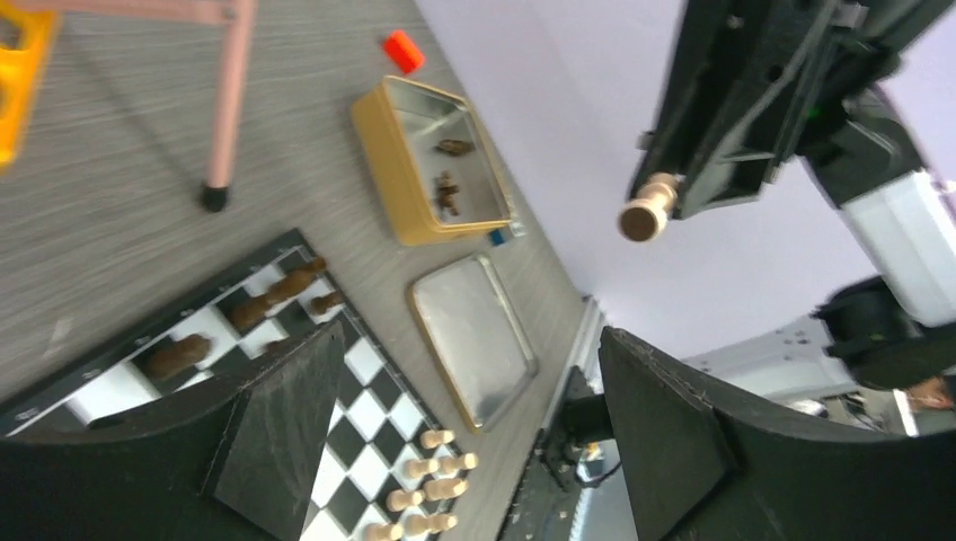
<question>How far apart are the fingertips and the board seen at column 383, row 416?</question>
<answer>298 millimeters</answer>
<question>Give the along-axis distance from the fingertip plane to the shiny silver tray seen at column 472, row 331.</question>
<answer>242 millimeters</answer>
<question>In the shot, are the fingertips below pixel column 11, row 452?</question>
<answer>no</answer>
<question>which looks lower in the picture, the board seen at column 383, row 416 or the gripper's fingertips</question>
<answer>the board seen at column 383, row 416</answer>
